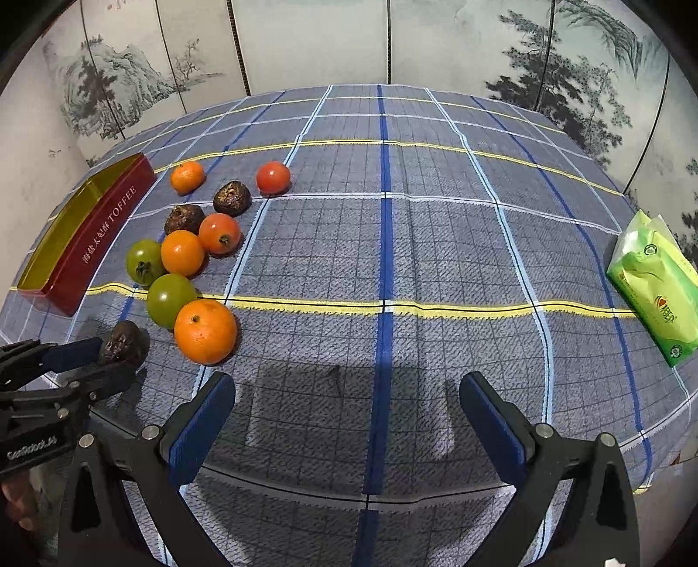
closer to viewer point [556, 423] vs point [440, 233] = Point [556, 423]
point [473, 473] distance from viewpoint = 10cm
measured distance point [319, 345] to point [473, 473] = 11cm
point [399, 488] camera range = 10cm
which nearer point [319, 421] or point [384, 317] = Point [319, 421]
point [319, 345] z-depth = 15cm
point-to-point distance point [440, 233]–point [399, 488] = 17cm
